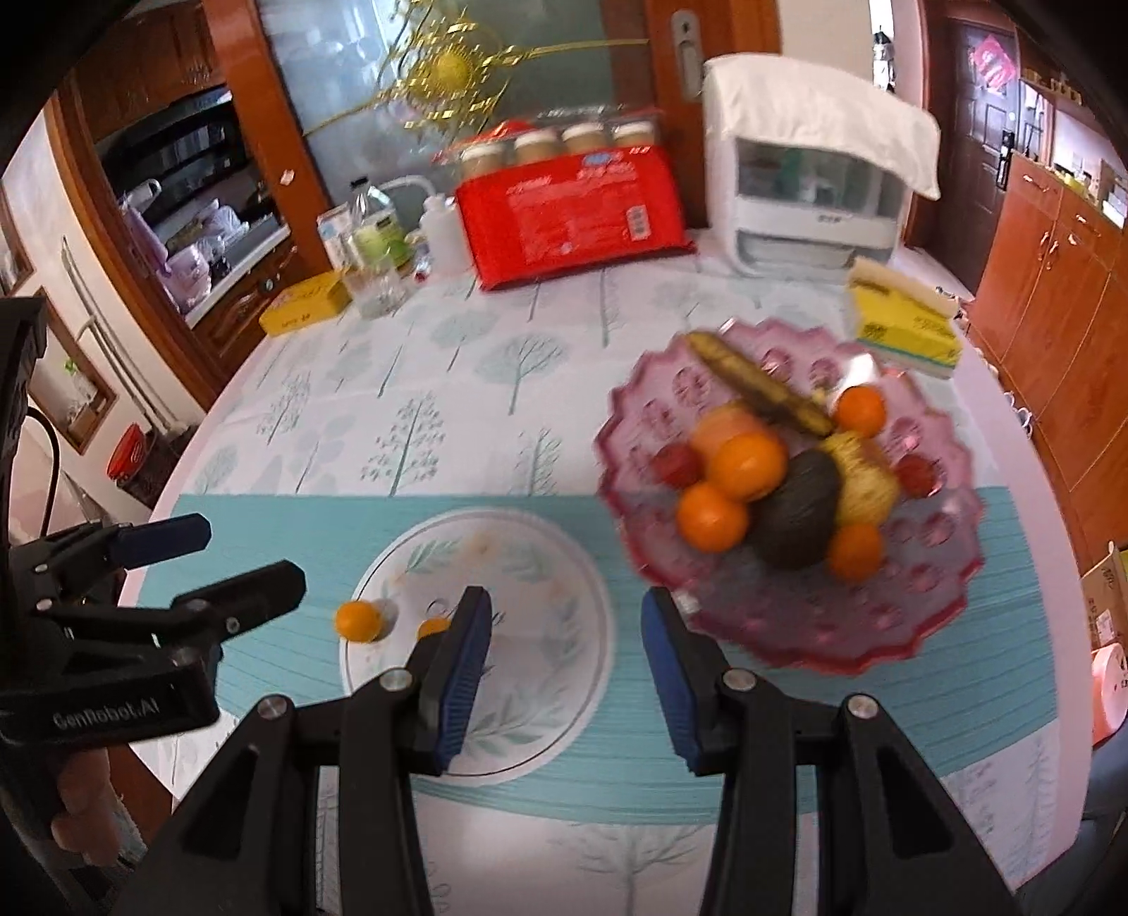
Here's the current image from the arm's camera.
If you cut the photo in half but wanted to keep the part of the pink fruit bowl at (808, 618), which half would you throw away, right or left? Left
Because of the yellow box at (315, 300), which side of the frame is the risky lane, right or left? Left
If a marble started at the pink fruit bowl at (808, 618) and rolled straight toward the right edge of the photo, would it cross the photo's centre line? No
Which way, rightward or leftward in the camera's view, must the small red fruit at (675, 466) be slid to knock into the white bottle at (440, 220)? Leftward
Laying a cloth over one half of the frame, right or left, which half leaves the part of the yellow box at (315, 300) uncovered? Right
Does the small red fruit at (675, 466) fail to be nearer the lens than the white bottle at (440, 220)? No
